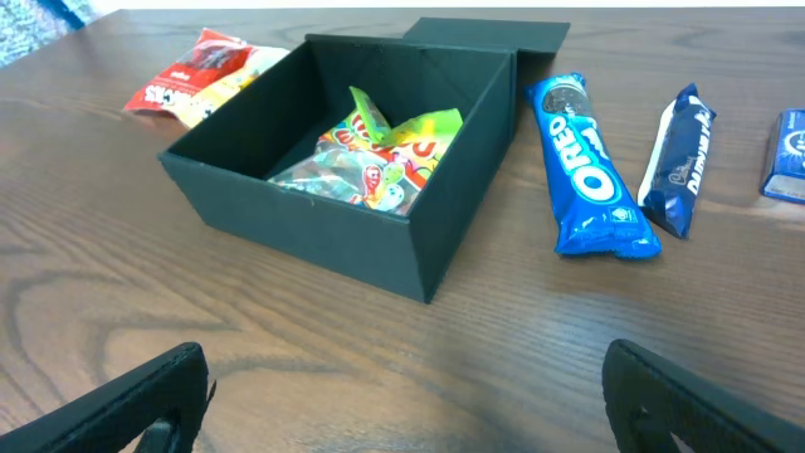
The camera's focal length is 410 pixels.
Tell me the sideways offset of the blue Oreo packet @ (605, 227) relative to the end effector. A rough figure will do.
Right by 5 in
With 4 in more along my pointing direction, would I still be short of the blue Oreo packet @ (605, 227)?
Yes
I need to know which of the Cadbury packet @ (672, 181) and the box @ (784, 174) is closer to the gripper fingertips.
The Cadbury packet
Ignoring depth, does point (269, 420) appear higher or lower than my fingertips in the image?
Lower
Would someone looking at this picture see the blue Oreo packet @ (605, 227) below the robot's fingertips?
No
